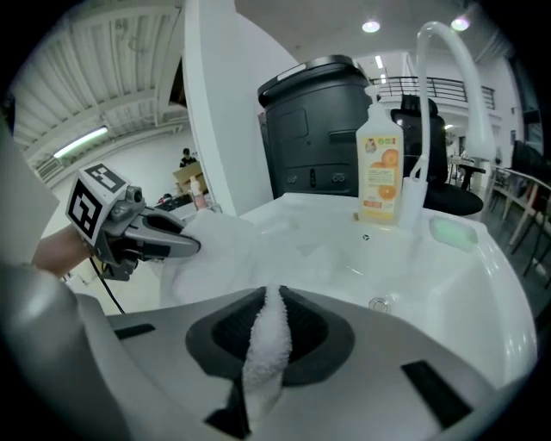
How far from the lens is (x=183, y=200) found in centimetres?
130.3

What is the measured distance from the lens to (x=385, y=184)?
21.4cm

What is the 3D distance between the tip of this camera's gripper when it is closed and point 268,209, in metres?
0.372

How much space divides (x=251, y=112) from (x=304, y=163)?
13.37 inches

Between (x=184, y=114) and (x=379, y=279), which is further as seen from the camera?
(x=184, y=114)

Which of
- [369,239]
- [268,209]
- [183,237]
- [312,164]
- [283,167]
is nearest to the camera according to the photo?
[183,237]

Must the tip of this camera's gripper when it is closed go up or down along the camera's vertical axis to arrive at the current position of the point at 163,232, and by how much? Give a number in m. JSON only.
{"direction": "up", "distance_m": 0.041}

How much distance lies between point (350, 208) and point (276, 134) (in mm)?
501

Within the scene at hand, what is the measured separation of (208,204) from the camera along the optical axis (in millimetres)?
707

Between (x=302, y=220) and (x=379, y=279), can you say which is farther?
(x=302, y=220)

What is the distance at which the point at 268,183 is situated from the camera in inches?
25.44

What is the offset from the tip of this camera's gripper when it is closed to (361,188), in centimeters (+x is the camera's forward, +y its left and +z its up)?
(15.3, -20.4, 13.4)

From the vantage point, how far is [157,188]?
101.64 inches

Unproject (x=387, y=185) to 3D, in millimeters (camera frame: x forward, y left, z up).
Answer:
(211, -232, 78)

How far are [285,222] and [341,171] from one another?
0.319 meters

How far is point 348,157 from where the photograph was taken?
42.6 cm

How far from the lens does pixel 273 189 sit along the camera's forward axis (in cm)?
72.5

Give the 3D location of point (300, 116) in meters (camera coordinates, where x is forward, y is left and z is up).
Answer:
(0.454, -0.107, 0.453)

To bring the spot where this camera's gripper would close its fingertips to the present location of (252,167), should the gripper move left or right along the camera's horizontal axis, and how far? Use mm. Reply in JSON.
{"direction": "left", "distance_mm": 94}

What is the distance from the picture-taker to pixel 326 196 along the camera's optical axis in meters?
0.427

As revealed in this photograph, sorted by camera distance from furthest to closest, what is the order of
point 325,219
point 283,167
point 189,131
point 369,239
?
point 189,131, point 283,167, point 325,219, point 369,239

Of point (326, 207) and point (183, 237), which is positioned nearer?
point (183, 237)

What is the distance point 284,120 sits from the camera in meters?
0.507

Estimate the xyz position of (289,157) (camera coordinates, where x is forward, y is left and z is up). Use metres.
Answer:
(0.578, -0.071, 0.318)

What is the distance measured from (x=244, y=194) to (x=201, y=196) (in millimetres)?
306

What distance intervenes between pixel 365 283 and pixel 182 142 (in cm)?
430.4

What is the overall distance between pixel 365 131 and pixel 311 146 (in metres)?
0.328
